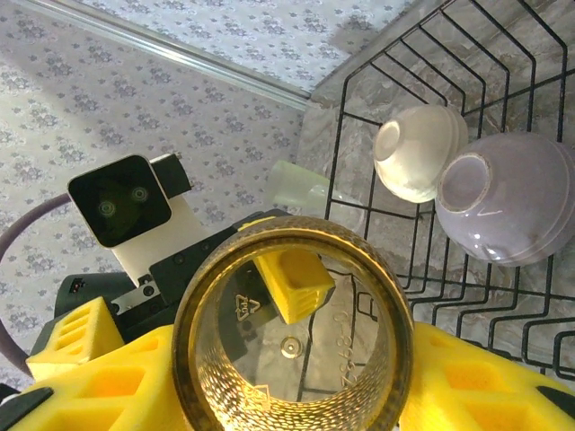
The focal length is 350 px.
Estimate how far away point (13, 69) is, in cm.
70.0
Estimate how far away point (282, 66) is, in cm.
83.8
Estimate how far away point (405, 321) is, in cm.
7.3
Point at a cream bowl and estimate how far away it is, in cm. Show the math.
Location: (418, 153)
Endpoints: (390, 191), (441, 106)
Size in the image = √((441 − 390)² + (191 − 106)²) = 99 px
True size ≈ 10.5 cm
Distance = focal length × true size ÷ size in the image = 350 × 10.5 ÷ 99 = 37.1 cm
